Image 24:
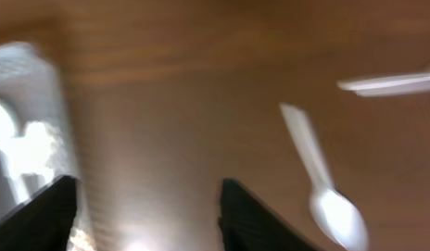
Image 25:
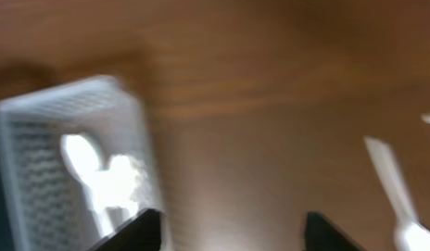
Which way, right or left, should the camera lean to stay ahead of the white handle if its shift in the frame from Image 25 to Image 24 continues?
left

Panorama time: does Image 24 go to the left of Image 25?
no

